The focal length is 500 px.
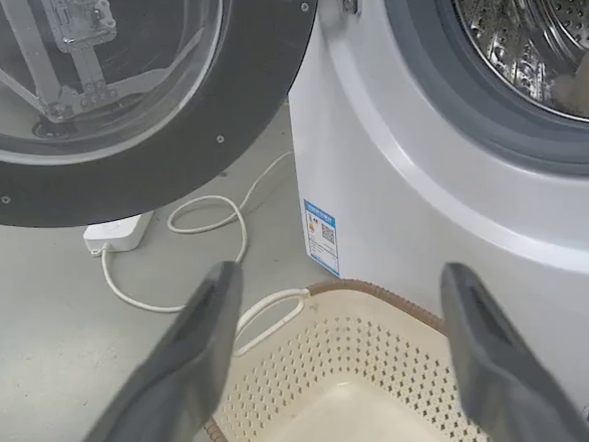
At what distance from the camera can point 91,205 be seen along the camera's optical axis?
0.50 m

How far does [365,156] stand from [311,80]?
4.34 inches

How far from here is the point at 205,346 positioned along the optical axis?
8.6 centimetres

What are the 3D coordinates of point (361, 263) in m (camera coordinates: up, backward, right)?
(-0.059, -0.663, 0.092)

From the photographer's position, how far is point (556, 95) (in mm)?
622

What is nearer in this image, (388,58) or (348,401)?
(388,58)

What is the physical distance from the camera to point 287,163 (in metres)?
1.09

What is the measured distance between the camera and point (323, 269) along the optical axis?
79.3 centimetres

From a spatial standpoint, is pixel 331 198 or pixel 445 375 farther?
pixel 331 198

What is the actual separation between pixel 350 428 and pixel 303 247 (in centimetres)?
35.3

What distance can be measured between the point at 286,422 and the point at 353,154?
0.33 metres

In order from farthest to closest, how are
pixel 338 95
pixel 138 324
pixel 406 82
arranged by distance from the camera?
pixel 138 324 → pixel 338 95 → pixel 406 82

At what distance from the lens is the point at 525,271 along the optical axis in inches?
17.26

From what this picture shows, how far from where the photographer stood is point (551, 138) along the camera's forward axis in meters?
0.39

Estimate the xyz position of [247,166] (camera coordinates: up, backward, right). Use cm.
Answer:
(12.0, -111.1, -10.3)

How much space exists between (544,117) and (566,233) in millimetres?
112

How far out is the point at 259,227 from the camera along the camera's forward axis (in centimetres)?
91.7

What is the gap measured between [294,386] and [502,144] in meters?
0.36

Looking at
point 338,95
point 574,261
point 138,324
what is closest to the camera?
point 574,261

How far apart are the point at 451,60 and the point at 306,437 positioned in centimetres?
43.8

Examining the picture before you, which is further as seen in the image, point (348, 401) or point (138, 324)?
point (138, 324)

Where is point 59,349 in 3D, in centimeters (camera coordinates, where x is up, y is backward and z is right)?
(-18.8, -72.9, -34.3)

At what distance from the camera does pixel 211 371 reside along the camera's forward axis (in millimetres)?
88
